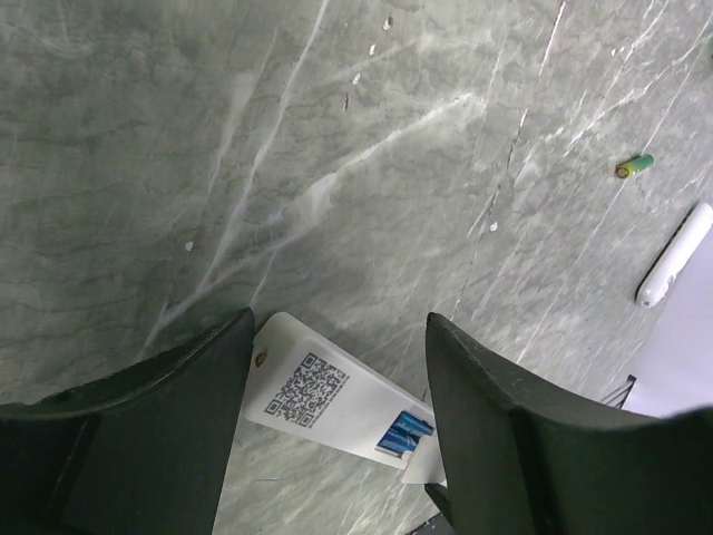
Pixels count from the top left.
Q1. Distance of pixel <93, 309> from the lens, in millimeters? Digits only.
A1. 117

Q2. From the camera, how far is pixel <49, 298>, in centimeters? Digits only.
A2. 10.9

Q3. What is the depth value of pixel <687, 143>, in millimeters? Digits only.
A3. 401

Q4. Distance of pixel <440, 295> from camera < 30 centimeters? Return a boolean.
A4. True

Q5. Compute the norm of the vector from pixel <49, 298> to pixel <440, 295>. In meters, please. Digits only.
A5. 0.171

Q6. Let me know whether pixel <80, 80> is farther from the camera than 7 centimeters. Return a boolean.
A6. True

